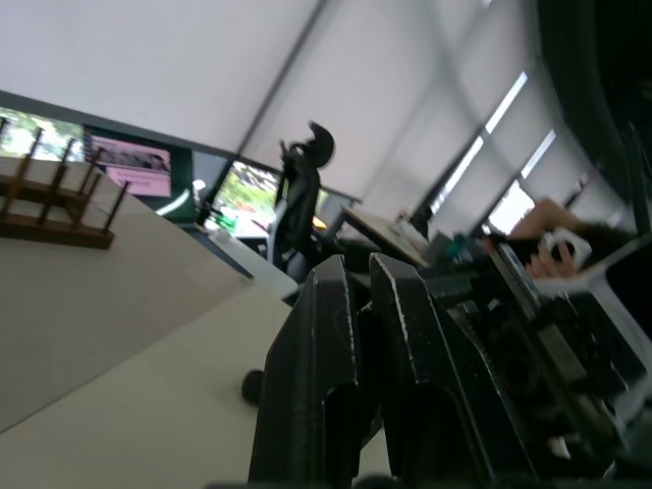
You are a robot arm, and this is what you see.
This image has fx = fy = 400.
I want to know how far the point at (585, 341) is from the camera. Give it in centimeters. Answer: 12.4 cm
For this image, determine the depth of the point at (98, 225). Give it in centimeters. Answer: 49.8 cm
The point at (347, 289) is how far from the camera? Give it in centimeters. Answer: 7.6 cm
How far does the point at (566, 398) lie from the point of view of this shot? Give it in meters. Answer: 0.120 m
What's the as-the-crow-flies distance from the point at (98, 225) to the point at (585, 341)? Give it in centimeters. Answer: 52.4 cm
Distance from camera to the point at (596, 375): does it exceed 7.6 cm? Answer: yes
